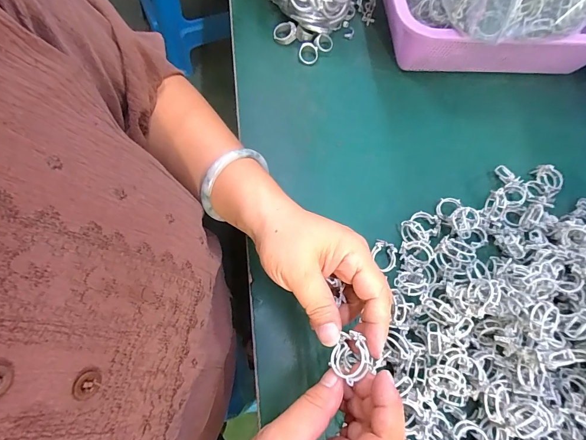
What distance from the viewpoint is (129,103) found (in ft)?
0.852

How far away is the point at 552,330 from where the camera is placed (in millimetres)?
299

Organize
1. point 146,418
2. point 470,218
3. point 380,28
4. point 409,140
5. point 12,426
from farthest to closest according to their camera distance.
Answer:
point 380,28, point 409,140, point 470,218, point 146,418, point 12,426

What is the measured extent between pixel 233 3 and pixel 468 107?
32.4cm

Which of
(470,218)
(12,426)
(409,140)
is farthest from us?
(409,140)

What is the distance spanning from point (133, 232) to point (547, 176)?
431 mm

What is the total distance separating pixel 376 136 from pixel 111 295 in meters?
0.321

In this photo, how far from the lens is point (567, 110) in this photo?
441 millimetres

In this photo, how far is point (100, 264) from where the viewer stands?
6.61 inches

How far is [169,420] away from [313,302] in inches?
4.44

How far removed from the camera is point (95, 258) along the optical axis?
0.167 meters

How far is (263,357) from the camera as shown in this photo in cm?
29.4

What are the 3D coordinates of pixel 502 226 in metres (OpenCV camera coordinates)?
(0.216, 0.007, 0.349)

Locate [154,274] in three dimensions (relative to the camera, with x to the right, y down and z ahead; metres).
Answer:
(-0.079, 0.031, 0.192)

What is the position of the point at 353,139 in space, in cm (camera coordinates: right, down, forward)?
(6.9, -9.2, 38.7)

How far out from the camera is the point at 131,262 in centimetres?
18.1

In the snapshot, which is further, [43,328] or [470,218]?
[470,218]

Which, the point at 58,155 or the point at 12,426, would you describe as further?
the point at 58,155

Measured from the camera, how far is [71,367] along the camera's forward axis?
0.506ft

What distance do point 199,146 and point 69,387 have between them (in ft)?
0.619

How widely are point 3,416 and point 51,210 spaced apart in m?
0.086

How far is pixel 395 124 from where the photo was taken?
0.397 meters

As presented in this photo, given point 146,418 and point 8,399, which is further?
point 146,418
